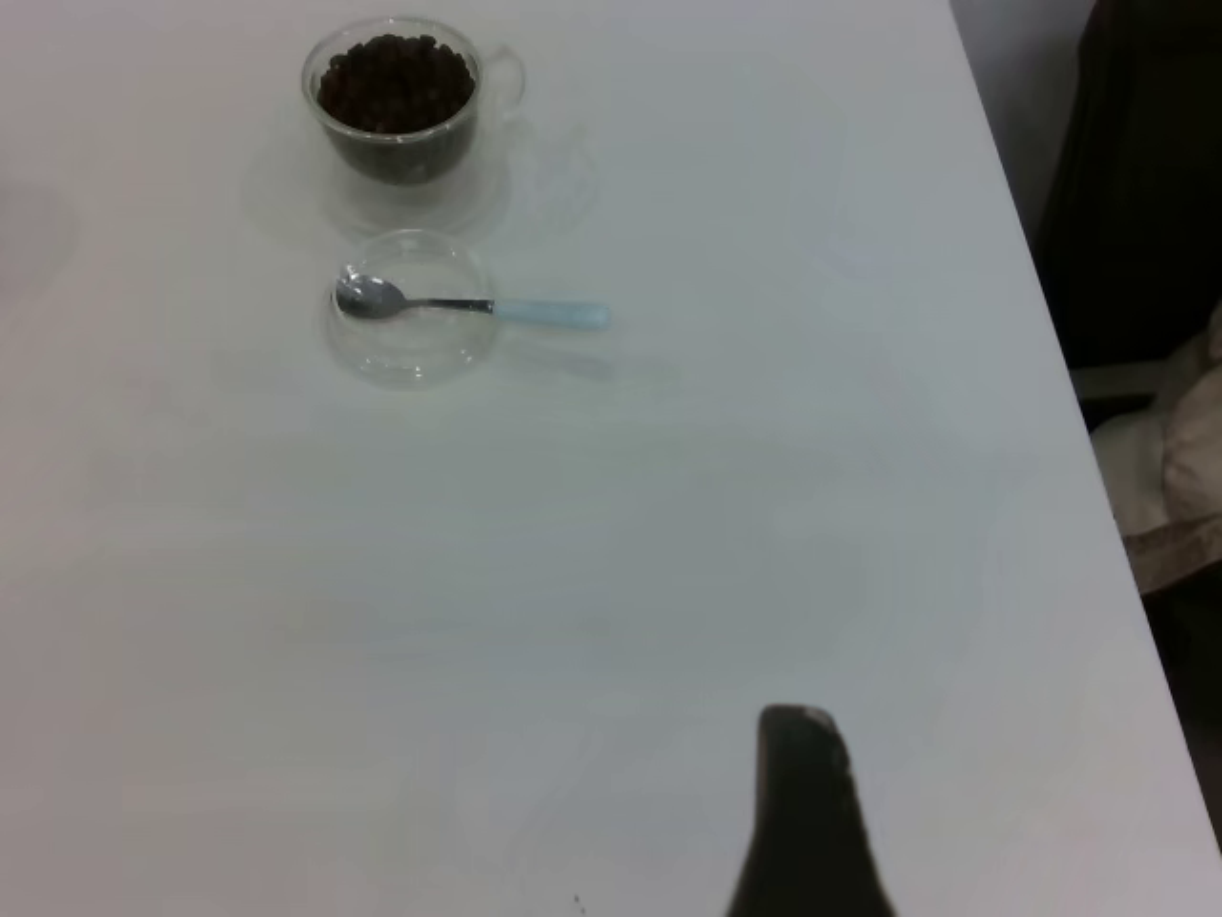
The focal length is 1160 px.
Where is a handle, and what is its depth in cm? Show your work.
Pixel: (587, 316)
Edge pixels: (493, 313), (607, 316)
Size in the image = sqrt((607 - 493)**2 + (316 - 313)**2) = 114 px
True size ~ 5.7 cm
Depth = focal length * true size / size in the image = 1160 * 5.7 / 114 = 58.0 cm
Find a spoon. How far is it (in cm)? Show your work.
Pixel: (367, 297)
Edge pixels: (337, 294), (604, 326)
Size in the image = sqrt((604 - 337)**2 + (326 - 294)**2) = 269 px
True size ~ 13.2 cm
Depth = focal length * true size / size in the image = 1160 * 13.2 / 269 = 56.9 cm
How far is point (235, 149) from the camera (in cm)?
62.5
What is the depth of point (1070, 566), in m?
0.513
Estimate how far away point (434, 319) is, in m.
0.572
